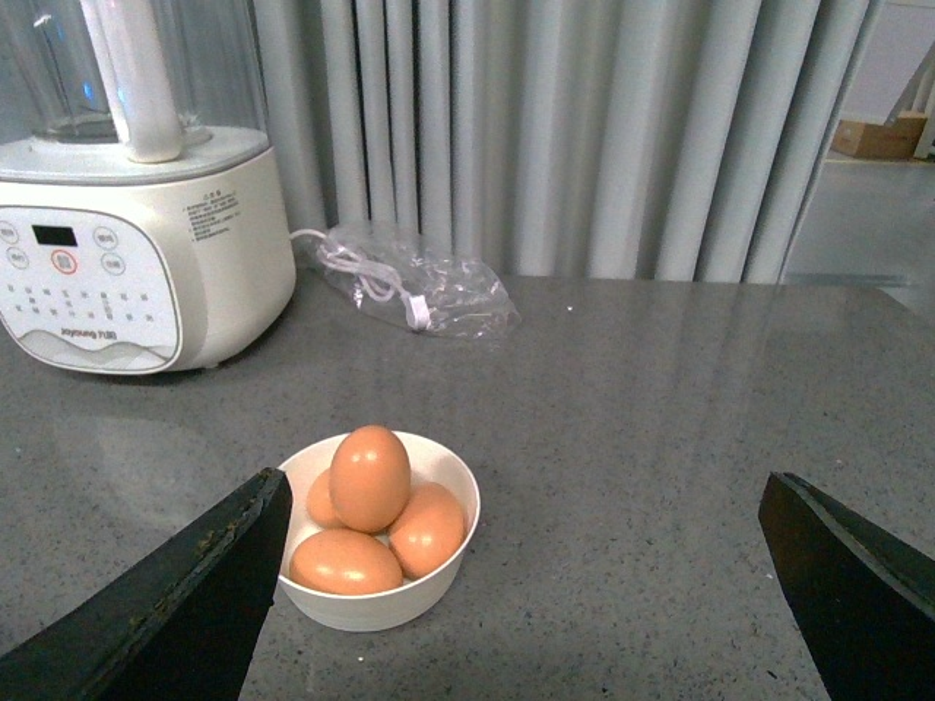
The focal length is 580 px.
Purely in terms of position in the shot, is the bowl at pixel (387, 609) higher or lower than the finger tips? lower
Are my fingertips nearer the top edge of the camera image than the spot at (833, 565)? yes
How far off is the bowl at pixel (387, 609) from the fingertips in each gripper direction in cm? 4.6 centimeters left; 16.8 centimeters down; 10.0 centimeters forward
